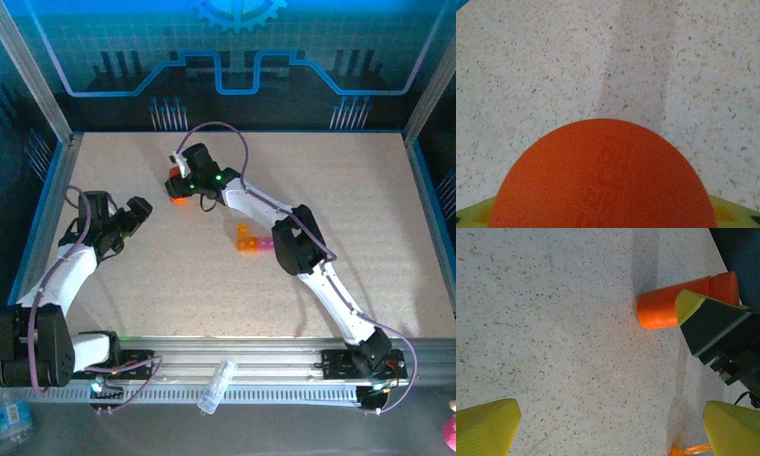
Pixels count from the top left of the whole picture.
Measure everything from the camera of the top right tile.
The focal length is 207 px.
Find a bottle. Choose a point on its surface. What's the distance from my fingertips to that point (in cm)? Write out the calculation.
Where the fingertips would meet: pixel (603, 195), depth ≈ 9.3 cm
Bottle: pixel (603, 185), depth ≈ 5.3 cm
Forward = object depth − fingertip depth = 5.3 − 9.3 = -4.0 cm
Right of the fingertips ≈ -0.1 cm
Down from the fingertips ≈ -1.7 cm
Distance = √(forward² + right² + down²) = √((-4.0)² + (-0.1)² + (-1.7)²) = 4.3 cm
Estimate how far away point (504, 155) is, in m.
0.19
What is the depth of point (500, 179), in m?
0.18
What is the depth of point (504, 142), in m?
0.19
